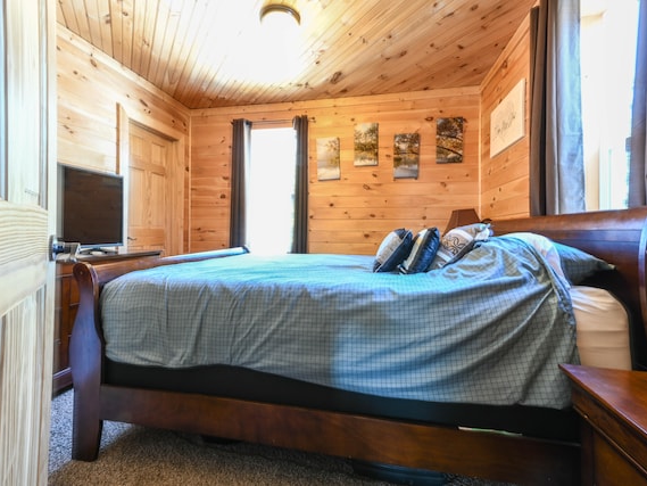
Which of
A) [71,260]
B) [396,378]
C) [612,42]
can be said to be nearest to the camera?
[71,260]

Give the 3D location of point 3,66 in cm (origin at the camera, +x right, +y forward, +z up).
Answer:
(-55, 54, 30)

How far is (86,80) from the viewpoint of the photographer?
2754mm

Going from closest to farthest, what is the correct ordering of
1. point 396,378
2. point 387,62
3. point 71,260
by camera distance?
point 71,260 < point 396,378 < point 387,62

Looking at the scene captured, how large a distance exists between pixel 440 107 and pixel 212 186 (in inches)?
118

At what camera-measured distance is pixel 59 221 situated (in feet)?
7.54

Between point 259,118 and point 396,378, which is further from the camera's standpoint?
point 259,118

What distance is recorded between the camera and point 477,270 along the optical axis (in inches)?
48.2

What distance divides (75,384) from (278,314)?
979 millimetres

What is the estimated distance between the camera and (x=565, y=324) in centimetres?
99

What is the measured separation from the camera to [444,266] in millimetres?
1457

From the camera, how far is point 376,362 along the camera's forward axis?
1089mm

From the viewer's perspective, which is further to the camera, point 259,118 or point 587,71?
point 259,118

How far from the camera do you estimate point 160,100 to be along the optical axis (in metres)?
3.67

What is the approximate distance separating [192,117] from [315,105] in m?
1.69

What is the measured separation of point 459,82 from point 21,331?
394cm

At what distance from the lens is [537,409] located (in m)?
1.01

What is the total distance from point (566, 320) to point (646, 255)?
0.92ft

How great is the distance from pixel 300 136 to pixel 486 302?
3273 millimetres

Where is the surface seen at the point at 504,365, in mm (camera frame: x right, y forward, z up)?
(589, 1013, -400)

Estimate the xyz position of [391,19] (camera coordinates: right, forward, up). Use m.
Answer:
(0.55, 2.54, 1.81)

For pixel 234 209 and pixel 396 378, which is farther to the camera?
pixel 234 209

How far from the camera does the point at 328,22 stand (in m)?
2.58
